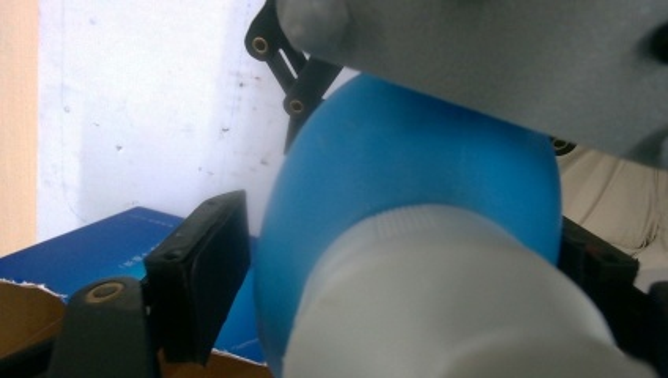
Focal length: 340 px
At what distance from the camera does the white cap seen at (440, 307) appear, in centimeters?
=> 5.0cm
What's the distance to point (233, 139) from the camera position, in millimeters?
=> 338mm
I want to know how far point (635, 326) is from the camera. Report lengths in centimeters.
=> 8.3cm
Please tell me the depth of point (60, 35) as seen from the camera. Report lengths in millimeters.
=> 334mm
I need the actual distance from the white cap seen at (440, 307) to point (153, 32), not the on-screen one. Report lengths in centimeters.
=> 37.1cm
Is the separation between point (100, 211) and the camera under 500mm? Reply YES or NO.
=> YES
